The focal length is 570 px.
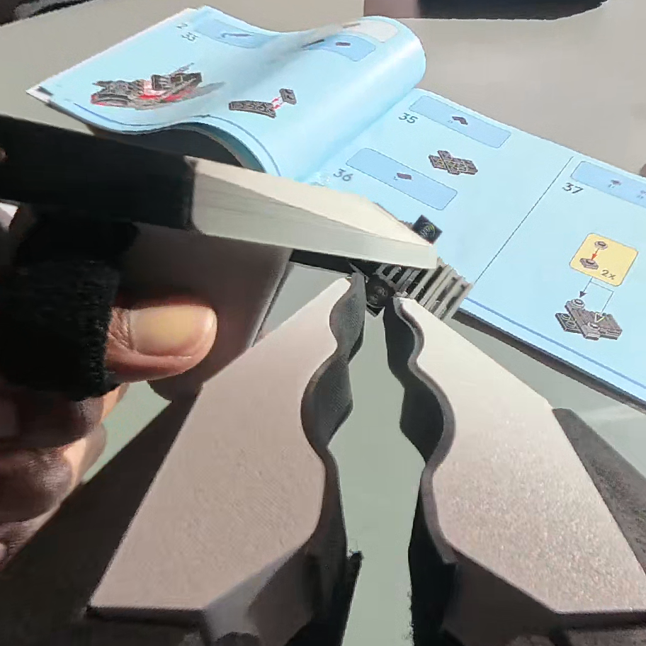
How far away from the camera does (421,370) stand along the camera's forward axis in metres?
0.102

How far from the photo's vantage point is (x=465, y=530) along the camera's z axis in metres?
0.071

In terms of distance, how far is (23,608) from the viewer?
0.067 meters

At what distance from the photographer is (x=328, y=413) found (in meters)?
0.102

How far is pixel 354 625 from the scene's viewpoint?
0.522 feet

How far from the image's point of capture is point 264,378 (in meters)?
0.102

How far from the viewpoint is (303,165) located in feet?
0.872
